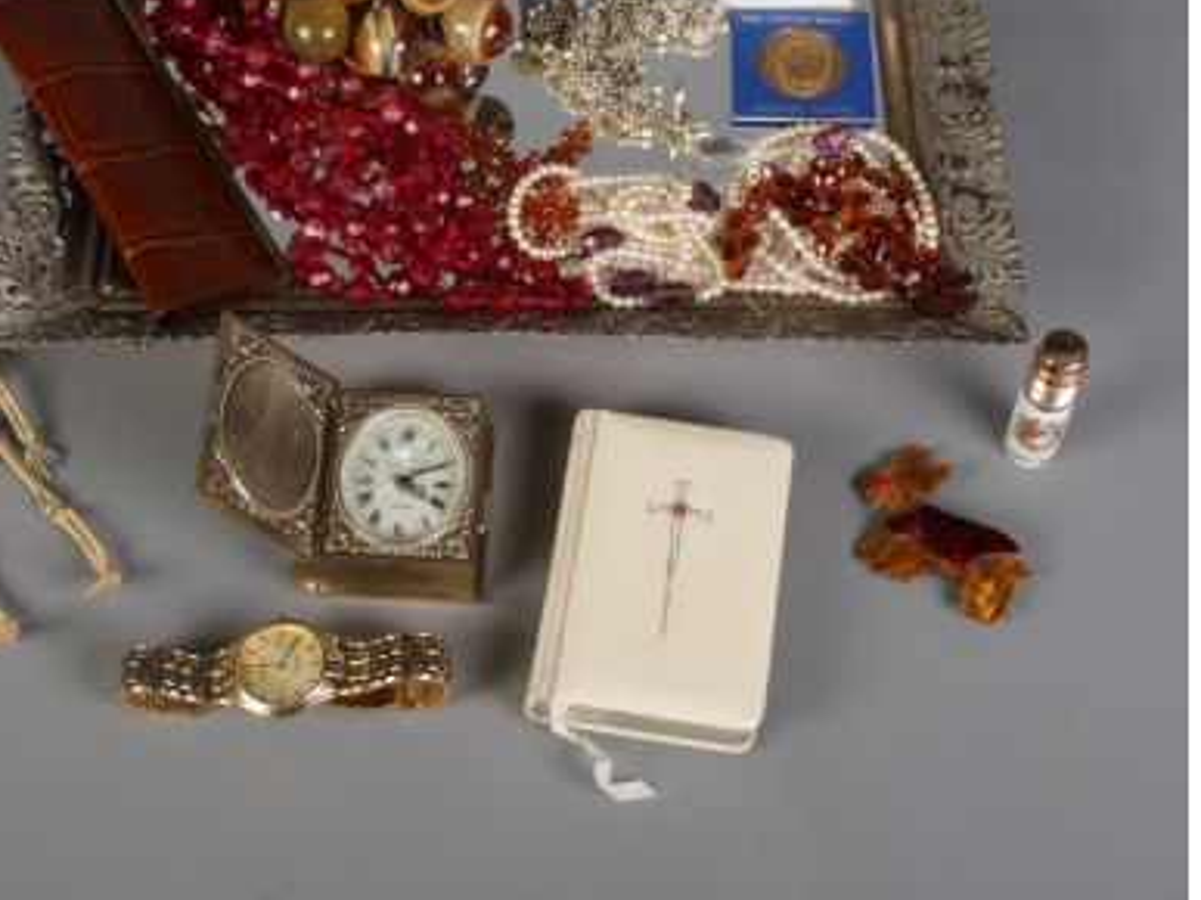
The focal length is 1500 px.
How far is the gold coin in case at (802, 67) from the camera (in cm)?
65.8
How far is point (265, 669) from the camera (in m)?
0.55
